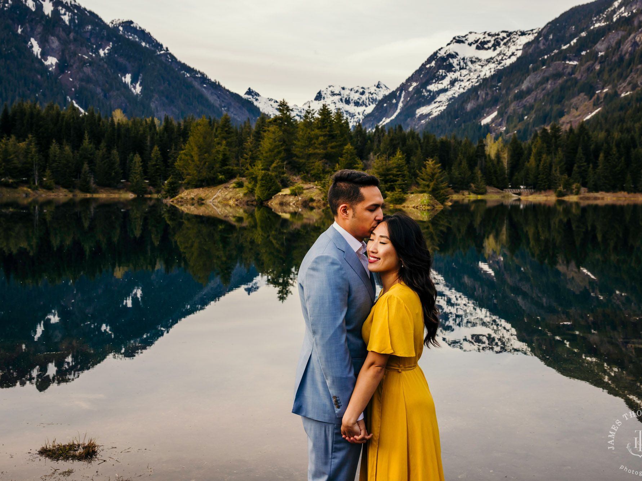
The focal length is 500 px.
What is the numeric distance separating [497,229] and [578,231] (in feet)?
15.8

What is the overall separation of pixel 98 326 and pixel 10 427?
16.4ft

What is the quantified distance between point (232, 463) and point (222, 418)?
1226 millimetres

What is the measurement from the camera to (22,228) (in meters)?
29.2

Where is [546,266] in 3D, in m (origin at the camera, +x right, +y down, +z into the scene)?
(8.71, 0.99, 19.36)

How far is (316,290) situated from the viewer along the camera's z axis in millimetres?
3363

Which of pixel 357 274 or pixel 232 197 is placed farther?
pixel 232 197

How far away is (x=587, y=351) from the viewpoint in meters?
9.86

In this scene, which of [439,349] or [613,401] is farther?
[439,349]

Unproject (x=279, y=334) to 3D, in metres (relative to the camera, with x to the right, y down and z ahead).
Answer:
(-0.92, 2.08, 11.10)

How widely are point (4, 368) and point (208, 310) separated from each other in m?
5.17

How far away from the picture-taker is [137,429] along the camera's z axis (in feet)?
20.8

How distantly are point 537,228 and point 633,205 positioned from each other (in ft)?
138

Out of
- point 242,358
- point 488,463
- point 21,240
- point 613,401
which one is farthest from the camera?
point 21,240

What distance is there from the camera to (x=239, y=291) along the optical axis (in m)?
15.2

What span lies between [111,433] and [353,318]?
4376 millimetres

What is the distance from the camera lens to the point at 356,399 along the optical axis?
333 centimetres

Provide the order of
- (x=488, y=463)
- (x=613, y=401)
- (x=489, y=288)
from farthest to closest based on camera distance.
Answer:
(x=489, y=288), (x=613, y=401), (x=488, y=463)

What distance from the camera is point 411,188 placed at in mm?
78901

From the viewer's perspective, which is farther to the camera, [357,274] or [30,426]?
[30,426]

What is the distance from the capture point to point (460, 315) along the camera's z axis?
12.6m

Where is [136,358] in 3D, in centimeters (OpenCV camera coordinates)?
(-338, 217, 917)

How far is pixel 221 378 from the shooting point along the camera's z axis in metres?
8.33
